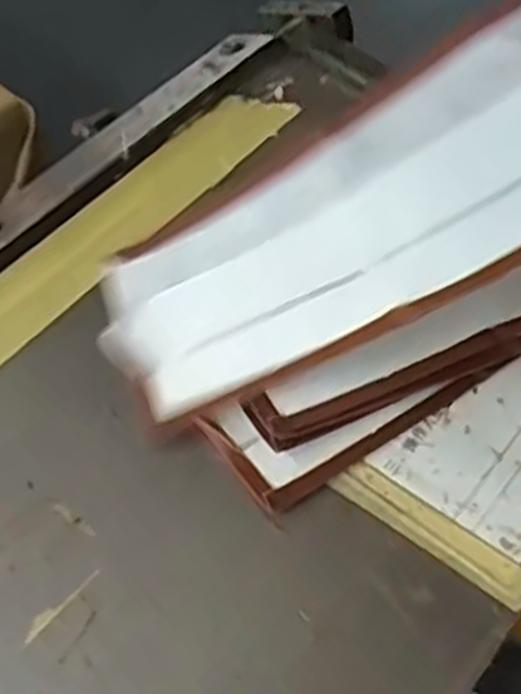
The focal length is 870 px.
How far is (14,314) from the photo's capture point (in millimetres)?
409

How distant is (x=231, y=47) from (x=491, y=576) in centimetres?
33.7

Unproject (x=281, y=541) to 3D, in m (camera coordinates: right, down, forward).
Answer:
(0.009, 0.079, 0.348)

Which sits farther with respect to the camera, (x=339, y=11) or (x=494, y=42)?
(x=339, y=11)

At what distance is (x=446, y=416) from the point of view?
0.38m

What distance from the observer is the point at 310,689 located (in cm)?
31.5

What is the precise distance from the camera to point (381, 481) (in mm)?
365

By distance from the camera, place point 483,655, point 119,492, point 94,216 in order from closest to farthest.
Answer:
point 483,655 < point 119,492 < point 94,216

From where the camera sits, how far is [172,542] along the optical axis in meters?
0.35

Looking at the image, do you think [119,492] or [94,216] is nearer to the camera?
[119,492]

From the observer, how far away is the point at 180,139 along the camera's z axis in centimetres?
47.7

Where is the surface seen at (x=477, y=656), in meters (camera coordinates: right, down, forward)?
(0.083, 0.119, 0.322)

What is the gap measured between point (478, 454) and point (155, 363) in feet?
0.48

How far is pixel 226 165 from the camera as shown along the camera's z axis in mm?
468

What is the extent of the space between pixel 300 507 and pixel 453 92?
7.52 inches

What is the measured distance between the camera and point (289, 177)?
41.0cm

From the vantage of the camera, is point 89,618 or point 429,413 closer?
point 89,618

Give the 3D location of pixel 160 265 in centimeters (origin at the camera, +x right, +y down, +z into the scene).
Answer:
(-4.6, -3.7, 41.3)

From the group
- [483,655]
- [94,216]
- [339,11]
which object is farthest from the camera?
[339,11]

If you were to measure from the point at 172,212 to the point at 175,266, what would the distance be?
0.05 meters

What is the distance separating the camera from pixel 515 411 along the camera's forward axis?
1.260ft

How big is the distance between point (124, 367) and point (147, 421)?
2.9cm
